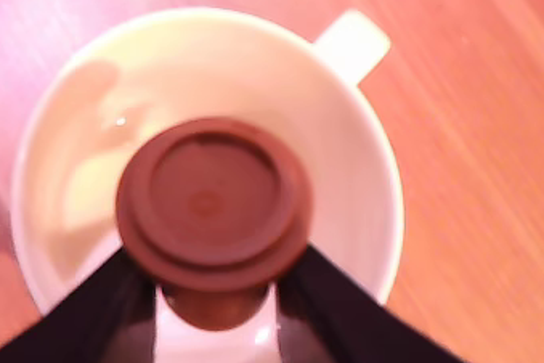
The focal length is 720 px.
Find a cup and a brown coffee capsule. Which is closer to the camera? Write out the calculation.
Cup: pixel (166, 69), depth ≈ 16.4 cm
Brown coffee capsule: pixel (215, 193), depth ≈ 9.8 cm
Compare the depths: 9.8 < 16.4
Closer: brown coffee capsule
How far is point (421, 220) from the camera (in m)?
0.231
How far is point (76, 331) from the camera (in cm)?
9.0
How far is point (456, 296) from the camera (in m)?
0.226
